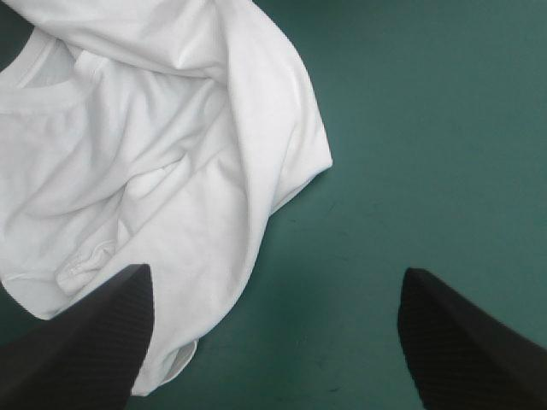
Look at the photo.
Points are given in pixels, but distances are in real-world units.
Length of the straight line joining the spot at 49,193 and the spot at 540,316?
42.8 cm
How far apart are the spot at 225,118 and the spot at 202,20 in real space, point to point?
9.1 cm
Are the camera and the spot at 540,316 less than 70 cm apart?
Yes
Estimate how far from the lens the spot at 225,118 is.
38.1 cm
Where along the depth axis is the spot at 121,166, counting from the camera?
37.9 cm
